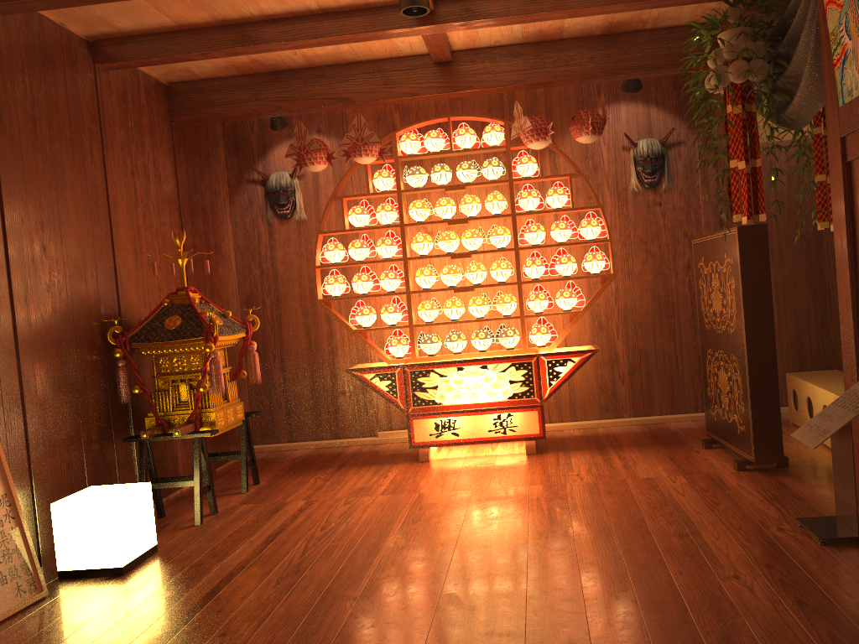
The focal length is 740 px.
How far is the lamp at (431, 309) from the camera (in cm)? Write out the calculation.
Opposite edges: (420, 317), (437, 300)
Real size: about 16.1 cm
Size in pixels = sqrt((437 - 420)^2 + (317 - 300)^2) = 24 px
Depth = focal length * real size / size in pixels = 740 * 16.1 / 24 = 496.4 cm
